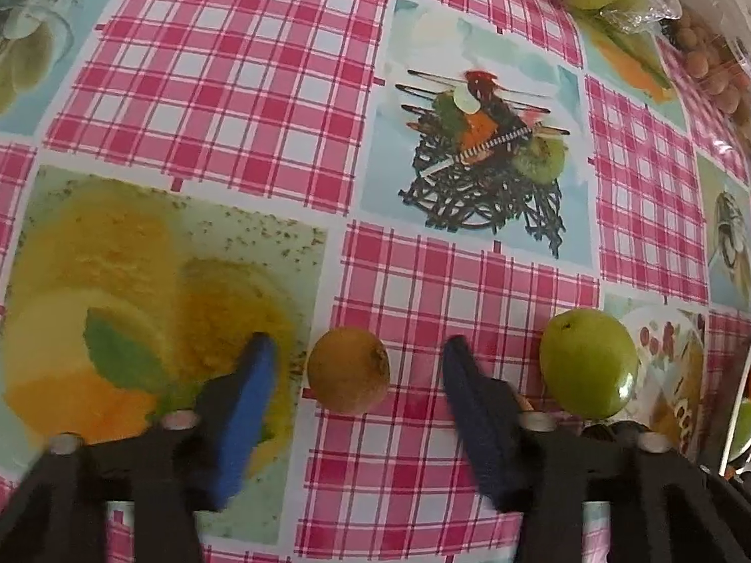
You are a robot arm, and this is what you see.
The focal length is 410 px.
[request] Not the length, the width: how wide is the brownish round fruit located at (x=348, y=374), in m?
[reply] About 0.024 meters across.
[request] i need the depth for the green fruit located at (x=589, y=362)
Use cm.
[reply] Roughly 12.2 centimeters.
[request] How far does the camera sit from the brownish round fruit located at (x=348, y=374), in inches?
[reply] The camera is 4.4 inches from the brownish round fruit located at (x=348, y=374).
